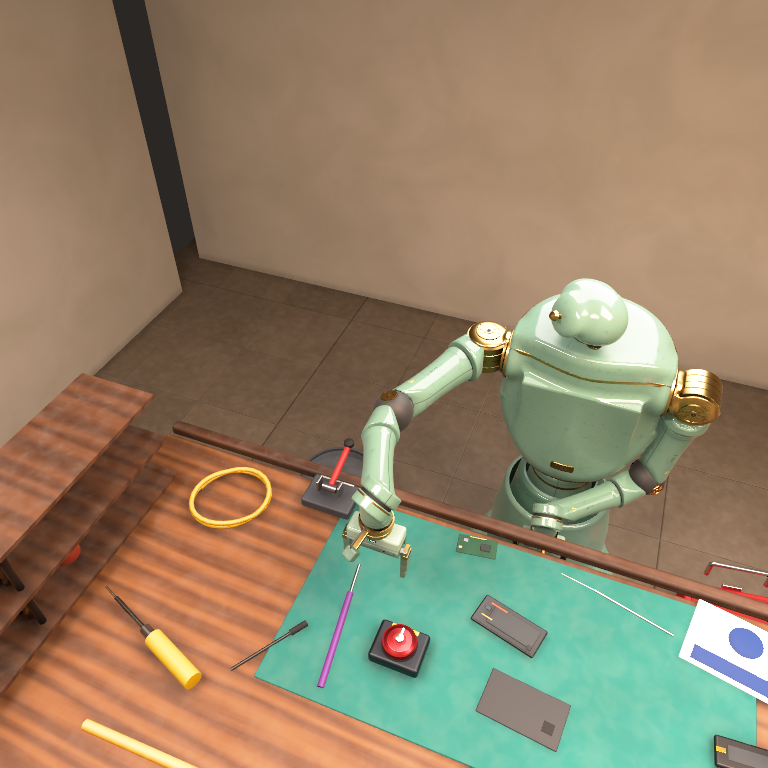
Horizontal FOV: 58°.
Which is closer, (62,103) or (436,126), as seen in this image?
(62,103)

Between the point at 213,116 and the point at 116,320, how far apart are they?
1.086 meters

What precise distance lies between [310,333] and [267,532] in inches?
74.12

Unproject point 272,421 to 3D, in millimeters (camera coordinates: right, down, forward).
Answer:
(-486, 163, 3009)

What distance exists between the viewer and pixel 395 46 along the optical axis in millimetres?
2790

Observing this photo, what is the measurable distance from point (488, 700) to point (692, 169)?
2.179 metres

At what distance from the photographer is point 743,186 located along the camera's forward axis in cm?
263.5

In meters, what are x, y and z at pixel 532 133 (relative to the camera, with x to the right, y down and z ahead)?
(0.603, -1.018, 2.807)

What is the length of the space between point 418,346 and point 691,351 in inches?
49.64

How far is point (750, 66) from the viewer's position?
7.807ft

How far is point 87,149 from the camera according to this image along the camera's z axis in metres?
2.850

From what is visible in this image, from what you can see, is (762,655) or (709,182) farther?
(709,182)

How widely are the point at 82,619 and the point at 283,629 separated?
446mm

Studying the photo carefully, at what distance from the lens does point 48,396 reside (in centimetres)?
299.5

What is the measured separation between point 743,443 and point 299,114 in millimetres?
2419

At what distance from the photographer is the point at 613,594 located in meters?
1.552

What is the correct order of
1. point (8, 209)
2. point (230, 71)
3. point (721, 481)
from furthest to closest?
point (230, 71) > point (721, 481) > point (8, 209)

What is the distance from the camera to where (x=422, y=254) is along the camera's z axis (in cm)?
338.5

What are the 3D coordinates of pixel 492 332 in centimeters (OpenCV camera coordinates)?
(25.8, -12.2, 164.2)

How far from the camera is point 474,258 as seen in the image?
3.288 metres

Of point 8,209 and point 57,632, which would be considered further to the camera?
point 8,209

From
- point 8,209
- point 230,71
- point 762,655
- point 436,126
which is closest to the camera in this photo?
point 762,655

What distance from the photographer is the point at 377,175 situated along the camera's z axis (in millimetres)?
3198
